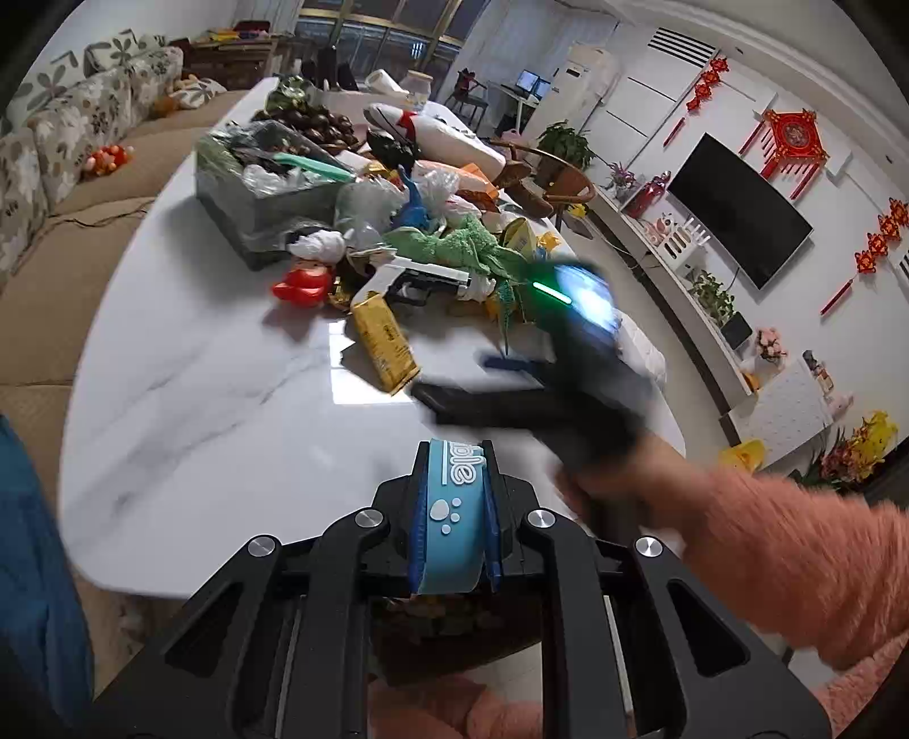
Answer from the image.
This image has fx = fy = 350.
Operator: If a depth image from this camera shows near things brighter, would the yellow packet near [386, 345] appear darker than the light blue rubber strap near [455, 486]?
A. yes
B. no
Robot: A
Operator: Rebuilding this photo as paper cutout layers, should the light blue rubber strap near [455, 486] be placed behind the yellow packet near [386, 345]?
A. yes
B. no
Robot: B
